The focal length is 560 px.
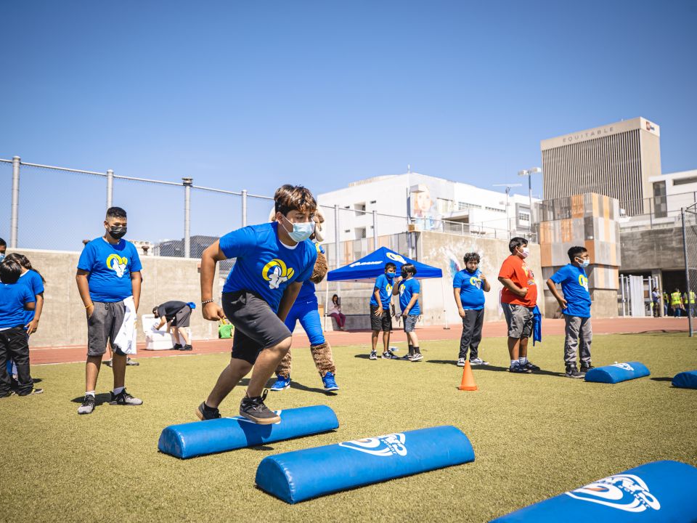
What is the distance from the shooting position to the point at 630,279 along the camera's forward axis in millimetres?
38902

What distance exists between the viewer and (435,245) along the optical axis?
27.2 metres

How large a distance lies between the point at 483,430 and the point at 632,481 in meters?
1.98

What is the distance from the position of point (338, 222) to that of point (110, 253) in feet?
55.5

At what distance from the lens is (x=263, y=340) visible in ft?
13.1

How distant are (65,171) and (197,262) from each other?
14.8ft

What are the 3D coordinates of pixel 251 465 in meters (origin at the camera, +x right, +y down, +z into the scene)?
(-0.64, 1.34, 3.66)

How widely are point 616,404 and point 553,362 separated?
471 cm

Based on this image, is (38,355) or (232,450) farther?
(38,355)

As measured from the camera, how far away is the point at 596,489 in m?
2.63

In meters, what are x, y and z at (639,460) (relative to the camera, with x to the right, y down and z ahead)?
(1.90, 1.31, 3.76)

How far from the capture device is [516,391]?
6.84m

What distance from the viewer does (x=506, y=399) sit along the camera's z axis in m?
6.21

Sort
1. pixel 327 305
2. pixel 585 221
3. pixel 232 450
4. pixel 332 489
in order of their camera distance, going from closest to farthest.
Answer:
pixel 332 489 < pixel 232 450 < pixel 327 305 < pixel 585 221

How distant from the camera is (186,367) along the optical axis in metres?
9.59

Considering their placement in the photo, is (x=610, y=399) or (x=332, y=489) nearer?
(x=332, y=489)

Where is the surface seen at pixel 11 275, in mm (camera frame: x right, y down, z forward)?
(-4154, 175, 6741)

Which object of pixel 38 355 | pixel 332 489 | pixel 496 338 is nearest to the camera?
pixel 332 489

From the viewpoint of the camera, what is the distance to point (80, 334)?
48.2ft

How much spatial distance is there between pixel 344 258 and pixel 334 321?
516 cm

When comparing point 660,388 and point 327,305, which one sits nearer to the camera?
point 660,388

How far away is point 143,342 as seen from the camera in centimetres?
1557

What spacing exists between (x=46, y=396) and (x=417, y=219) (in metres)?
20.9
